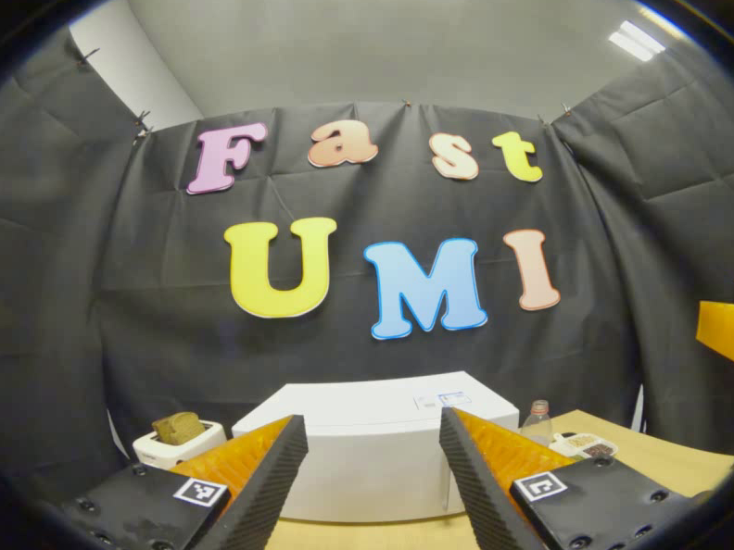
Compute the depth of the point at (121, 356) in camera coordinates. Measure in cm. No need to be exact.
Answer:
71 centimetres
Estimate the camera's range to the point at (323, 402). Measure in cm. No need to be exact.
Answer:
49 centimetres
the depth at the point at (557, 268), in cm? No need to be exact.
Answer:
94 centimetres
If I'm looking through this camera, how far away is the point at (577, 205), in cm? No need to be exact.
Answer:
100 centimetres
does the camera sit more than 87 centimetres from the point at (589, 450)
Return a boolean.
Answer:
false
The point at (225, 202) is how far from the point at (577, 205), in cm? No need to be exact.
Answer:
140 centimetres
